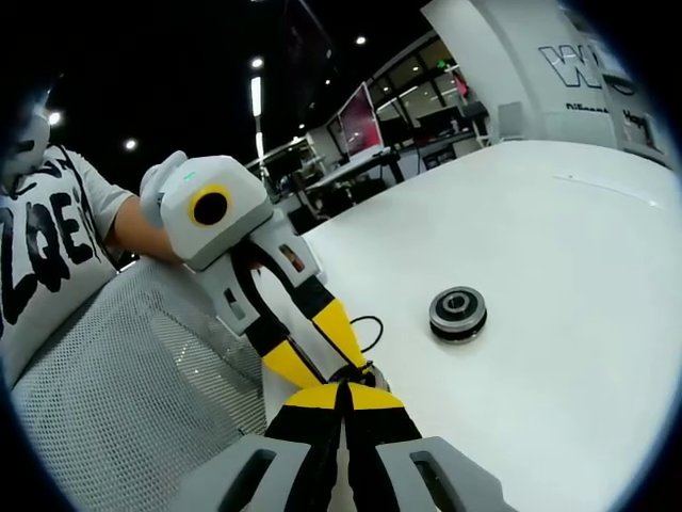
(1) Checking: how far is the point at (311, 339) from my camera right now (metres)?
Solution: Approximately 0.213 metres
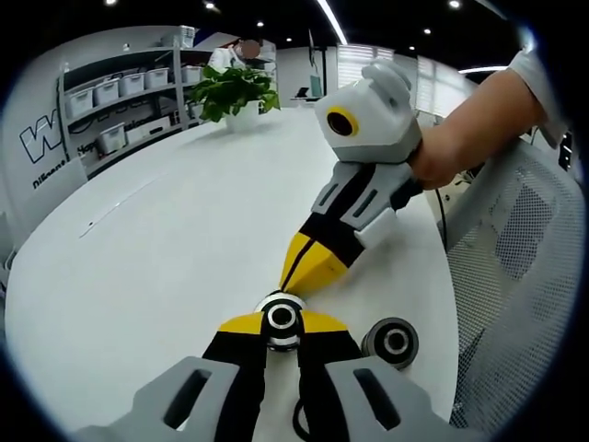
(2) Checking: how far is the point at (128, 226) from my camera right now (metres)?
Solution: Approximately 0.236 metres
